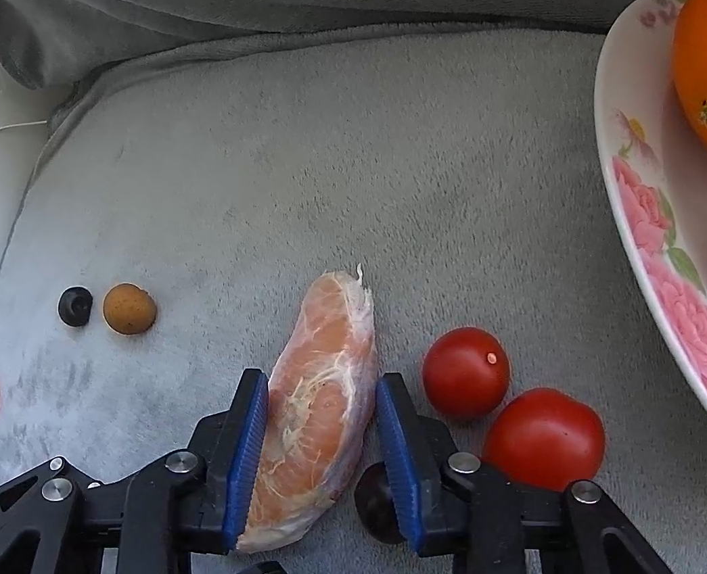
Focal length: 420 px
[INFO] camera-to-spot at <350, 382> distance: 0.114 m
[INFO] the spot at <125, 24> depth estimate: 0.214 m
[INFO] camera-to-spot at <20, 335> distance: 0.239 m
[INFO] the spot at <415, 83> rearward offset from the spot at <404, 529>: 0.085 m
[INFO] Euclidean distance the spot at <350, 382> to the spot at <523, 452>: 0.051 m
